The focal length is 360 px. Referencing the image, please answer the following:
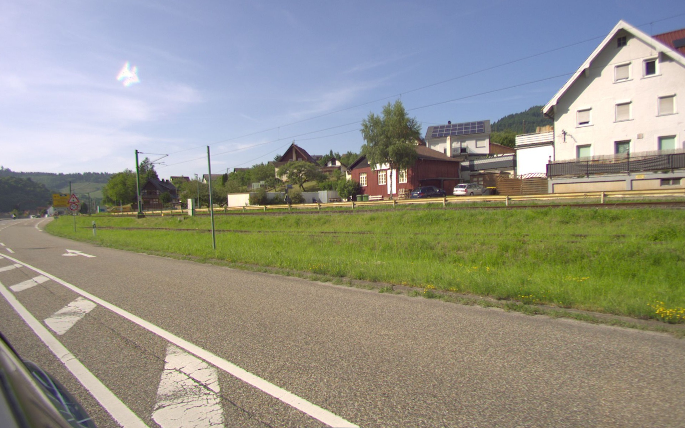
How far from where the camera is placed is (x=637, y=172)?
74.2 ft

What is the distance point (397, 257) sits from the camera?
954 centimetres

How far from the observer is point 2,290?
784 centimetres

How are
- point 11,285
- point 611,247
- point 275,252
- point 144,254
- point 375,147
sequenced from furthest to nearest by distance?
point 375,147, point 144,254, point 275,252, point 11,285, point 611,247

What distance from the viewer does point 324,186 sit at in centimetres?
6751

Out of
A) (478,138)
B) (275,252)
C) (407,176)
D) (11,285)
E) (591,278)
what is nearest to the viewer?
(591,278)

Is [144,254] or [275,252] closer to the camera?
[275,252]

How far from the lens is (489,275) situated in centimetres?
683

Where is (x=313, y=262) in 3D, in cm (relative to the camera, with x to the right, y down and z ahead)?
(-60, 123, 902)

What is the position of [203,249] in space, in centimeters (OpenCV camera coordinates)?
(-498, 133, 1324)

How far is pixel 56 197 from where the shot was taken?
5921cm

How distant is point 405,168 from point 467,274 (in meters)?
33.4

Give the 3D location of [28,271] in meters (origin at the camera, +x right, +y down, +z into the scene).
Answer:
(-9.20, 1.71, 10.60)

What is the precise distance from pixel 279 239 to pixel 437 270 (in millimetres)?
7880

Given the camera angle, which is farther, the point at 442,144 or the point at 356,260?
the point at 442,144

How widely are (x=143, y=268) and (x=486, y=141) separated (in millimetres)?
54514

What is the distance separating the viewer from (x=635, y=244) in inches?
288

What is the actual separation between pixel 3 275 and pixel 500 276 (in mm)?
12840

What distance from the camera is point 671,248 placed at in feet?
22.4

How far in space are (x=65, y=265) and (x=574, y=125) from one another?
32.6 metres

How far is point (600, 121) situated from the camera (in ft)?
86.4

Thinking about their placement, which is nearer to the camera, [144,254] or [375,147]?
[144,254]

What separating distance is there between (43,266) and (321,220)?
13018 mm
